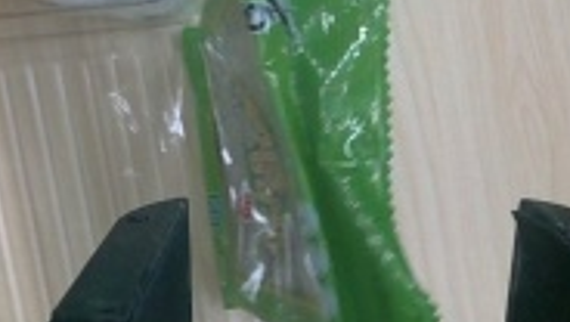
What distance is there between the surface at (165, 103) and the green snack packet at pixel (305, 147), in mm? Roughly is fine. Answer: roughly 142 millimeters
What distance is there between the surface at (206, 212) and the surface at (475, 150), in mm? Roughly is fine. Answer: roughly 139 millimeters
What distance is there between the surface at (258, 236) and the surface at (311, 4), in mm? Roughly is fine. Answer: roughly 75 millimeters
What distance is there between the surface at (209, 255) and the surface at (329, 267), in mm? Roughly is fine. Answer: roughly 140 millimeters
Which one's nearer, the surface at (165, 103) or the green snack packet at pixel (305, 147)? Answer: Should be the green snack packet at pixel (305, 147).
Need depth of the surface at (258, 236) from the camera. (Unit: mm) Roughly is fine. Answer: The camera is 196 millimeters from the surface at (258, 236).
